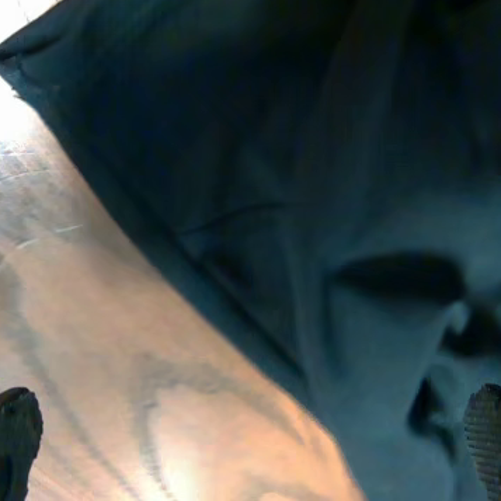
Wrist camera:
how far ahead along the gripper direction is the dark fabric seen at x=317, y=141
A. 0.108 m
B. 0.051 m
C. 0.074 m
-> C
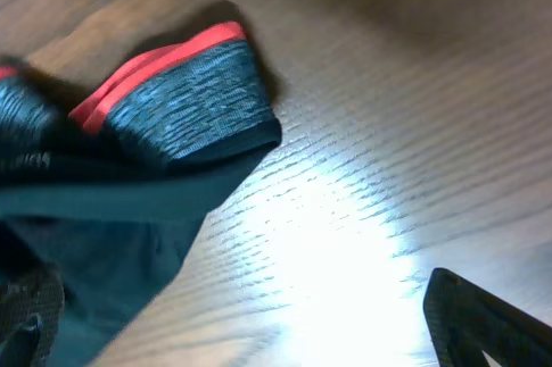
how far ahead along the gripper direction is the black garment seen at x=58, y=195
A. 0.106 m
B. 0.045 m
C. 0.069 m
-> C
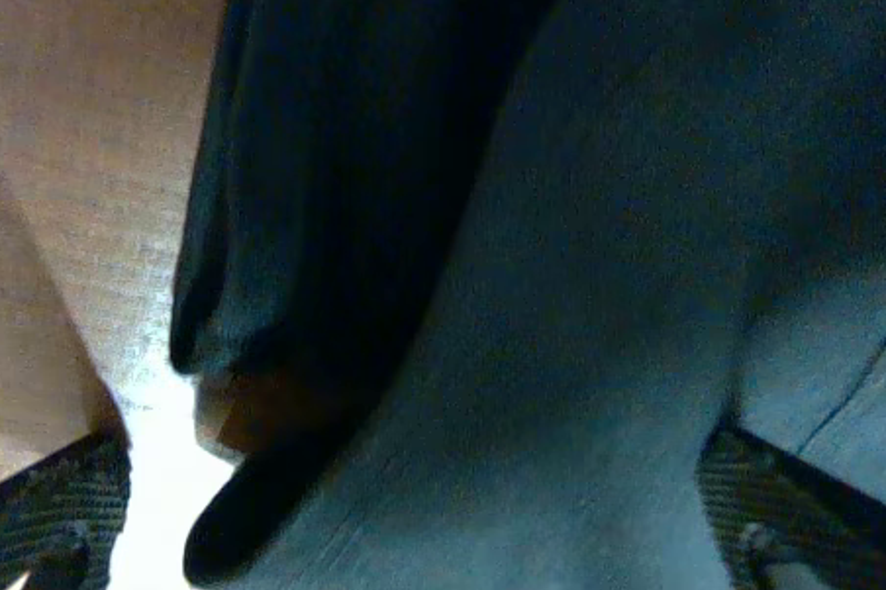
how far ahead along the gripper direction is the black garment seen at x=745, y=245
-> 0.017 m
